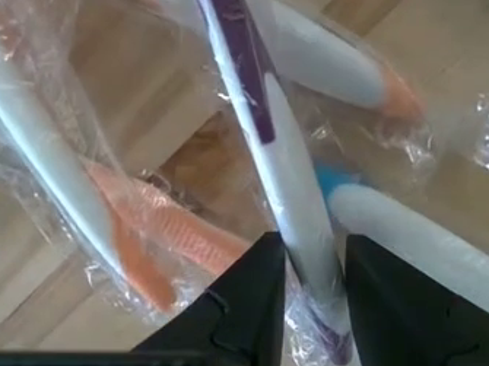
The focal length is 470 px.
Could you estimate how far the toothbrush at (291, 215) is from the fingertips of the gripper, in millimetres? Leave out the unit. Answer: 22
